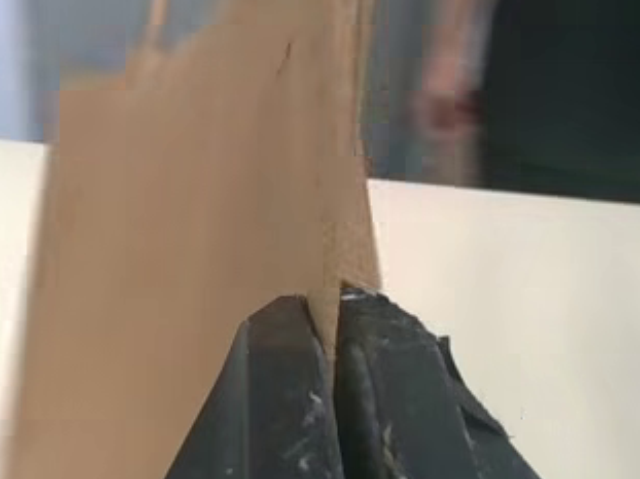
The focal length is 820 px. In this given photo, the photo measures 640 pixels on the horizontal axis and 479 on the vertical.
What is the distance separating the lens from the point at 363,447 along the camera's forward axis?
0.07 metres

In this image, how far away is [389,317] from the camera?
7.9cm

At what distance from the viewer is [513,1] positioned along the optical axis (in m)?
0.93

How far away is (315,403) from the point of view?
0.07m

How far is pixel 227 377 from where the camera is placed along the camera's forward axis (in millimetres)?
73

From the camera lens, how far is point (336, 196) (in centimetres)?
8.6

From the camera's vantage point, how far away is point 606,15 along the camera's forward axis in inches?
35.38

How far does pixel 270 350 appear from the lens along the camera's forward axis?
74 mm

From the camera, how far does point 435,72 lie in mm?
1002
